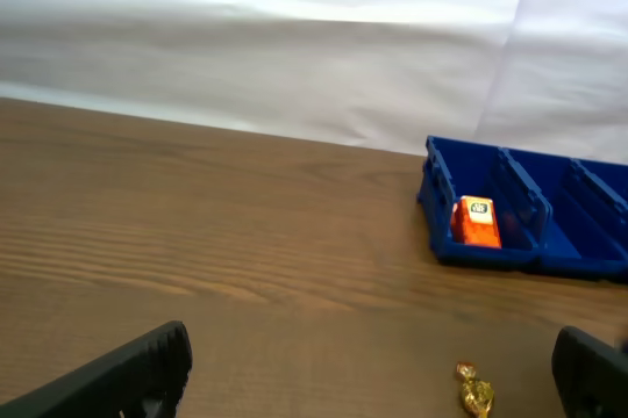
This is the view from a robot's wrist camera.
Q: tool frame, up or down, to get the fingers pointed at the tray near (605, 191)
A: Move the gripper down.
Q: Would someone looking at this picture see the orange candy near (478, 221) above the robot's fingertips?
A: Yes.
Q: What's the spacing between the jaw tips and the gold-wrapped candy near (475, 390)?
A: The gap is 20.4 centimetres.
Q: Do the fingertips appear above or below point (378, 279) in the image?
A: In the image, the fingertips are below point (378, 279).
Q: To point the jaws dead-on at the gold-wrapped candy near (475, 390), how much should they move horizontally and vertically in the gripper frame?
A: Move 7.0 centimetres right and 15.5 centimetres down.
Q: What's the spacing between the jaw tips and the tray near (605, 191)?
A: The gap is 42.2 centimetres.
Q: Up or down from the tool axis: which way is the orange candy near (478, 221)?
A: Move down.
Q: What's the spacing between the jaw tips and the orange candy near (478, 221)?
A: The gap is 31.9 centimetres.
